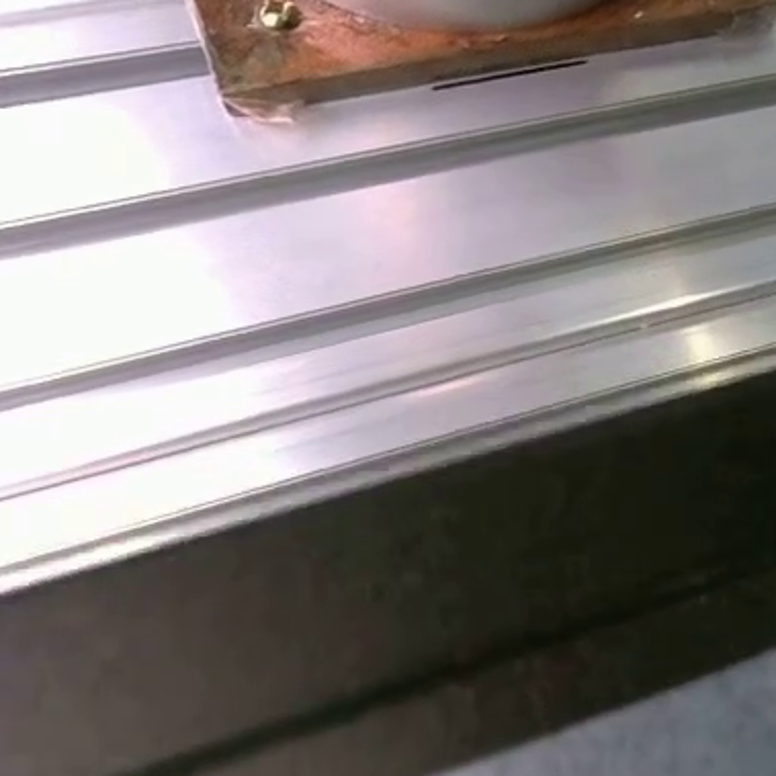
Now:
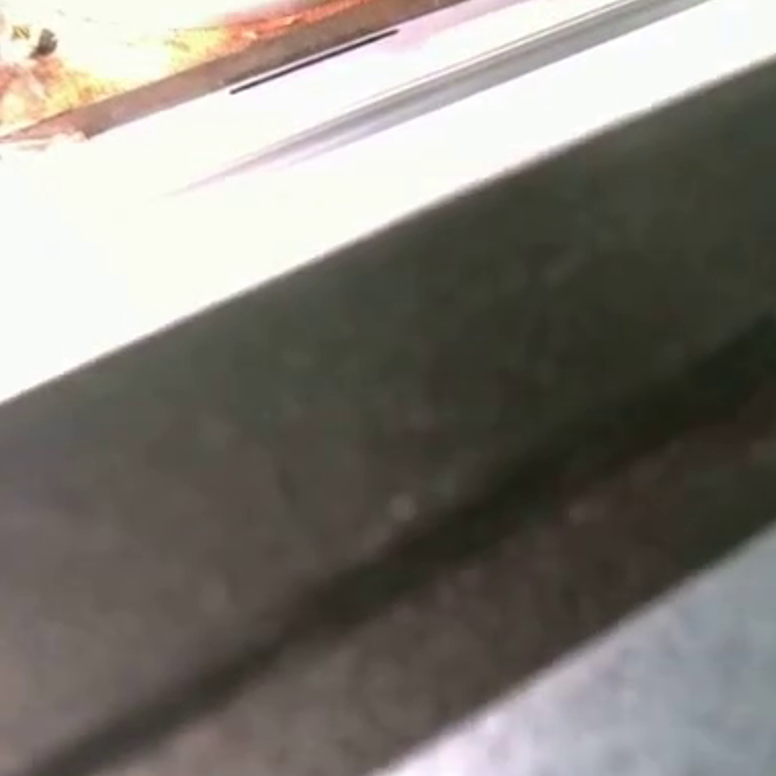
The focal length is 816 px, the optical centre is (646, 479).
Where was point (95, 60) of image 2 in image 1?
[330, 41]
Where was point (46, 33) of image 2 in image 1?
[295, 11]
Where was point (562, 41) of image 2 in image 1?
[729, 99]
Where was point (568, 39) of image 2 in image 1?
[735, 98]
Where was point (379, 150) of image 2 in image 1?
[551, 164]
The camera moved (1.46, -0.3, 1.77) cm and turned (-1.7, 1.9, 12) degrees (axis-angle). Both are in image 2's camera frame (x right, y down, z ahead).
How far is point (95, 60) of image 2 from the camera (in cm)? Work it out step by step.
In image 1: (330, 41)
Lens distortion: too large to triangulate
Depth by eye ≈ 18.3 cm
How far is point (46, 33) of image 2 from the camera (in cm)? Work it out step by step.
In image 1: (295, 11)
Lens distortion: too large to triangulate
Depth by eye ≈ 18.1 cm
